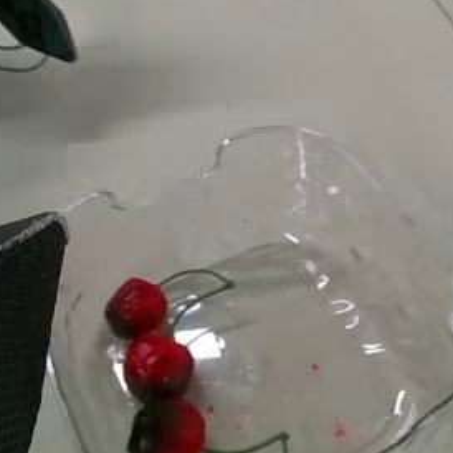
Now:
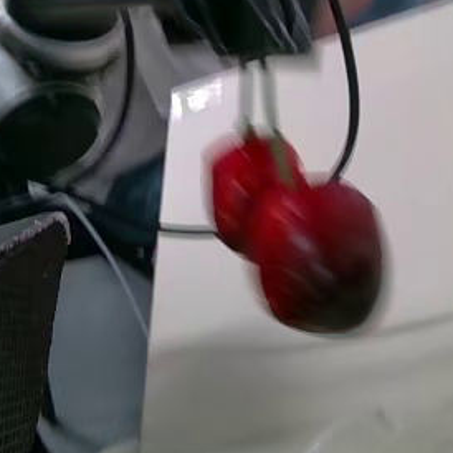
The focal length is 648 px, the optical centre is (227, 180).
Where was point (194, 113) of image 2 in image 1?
out of view
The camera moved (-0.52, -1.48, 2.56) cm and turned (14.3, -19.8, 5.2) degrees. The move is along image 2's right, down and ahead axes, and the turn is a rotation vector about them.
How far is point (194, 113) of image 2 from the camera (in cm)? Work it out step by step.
Match in image 1: out of view, so can't triangulate
Depth by eye: about 69.0 cm
